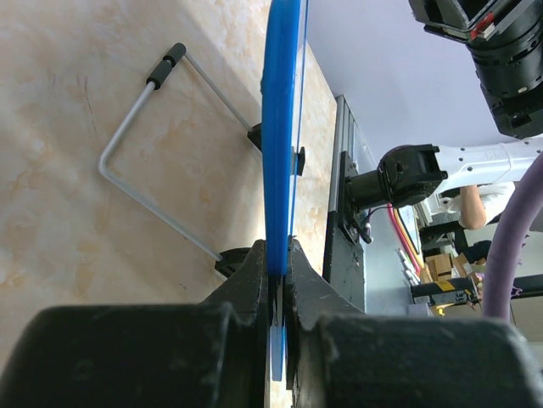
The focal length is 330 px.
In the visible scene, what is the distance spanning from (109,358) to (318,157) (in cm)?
50.7

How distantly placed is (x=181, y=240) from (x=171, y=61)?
0.141 m

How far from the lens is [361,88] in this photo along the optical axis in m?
0.767

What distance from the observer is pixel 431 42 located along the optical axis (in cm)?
67.3

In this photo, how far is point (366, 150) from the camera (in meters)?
0.858

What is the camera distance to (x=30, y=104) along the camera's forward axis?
0.538 feet

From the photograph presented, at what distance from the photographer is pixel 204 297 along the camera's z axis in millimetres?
234

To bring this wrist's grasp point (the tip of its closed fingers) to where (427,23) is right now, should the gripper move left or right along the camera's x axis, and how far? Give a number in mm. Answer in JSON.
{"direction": "right", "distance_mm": 127}

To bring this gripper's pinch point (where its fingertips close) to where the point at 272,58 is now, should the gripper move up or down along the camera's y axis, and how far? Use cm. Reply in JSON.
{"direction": "up", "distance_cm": 4.7}

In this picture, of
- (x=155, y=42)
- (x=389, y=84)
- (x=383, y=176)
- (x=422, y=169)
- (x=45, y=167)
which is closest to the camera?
(x=45, y=167)

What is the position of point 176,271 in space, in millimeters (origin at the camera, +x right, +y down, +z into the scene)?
(-65, 44, 218)

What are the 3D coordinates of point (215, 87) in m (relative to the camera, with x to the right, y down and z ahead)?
(-0.057, -0.111, 0.313)

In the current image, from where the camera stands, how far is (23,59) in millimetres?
167

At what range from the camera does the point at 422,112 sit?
787 millimetres

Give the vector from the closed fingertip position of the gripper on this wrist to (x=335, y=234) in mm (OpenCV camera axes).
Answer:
(85, 24, 331)

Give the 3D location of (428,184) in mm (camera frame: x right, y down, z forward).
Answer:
(229, -31, 495)

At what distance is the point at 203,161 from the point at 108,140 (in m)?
0.085

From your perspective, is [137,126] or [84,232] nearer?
[84,232]

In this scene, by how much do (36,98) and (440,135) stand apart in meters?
0.855

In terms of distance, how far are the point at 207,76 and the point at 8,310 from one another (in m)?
0.239

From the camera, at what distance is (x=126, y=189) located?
20.0 centimetres

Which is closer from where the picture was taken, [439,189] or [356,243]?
[439,189]

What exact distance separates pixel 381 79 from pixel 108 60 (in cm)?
66.2

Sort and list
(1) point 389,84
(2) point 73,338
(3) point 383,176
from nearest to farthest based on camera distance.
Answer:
(2) point 73,338
(3) point 383,176
(1) point 389,84

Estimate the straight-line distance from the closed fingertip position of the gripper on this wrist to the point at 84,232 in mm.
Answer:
103

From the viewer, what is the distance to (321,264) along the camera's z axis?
426mm

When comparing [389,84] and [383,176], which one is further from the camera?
[389,84]
